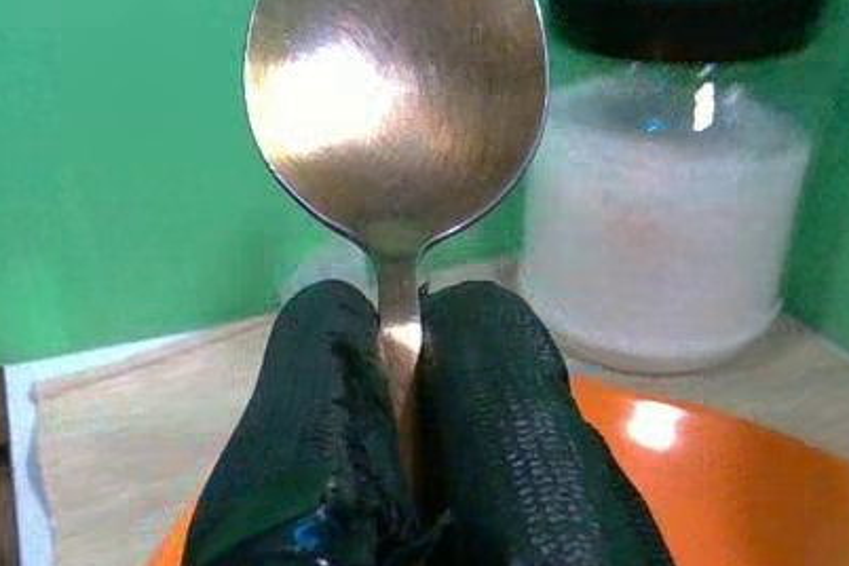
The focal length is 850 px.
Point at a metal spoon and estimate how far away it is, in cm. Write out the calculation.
Pixel: (393, 51)
Edge pixels: (300, 204), (548, 91)
Span in the image = sqrt((548 - 300)^2 + (204 - 91)^2) = 273 px
Real span ≈ 3.7 cm
Depth = focal length * real span / span in the image = 850 * 3.7 / 273 = 11.5 cm
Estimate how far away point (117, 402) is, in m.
0.361
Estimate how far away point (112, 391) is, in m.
0.369
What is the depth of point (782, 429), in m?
0.308
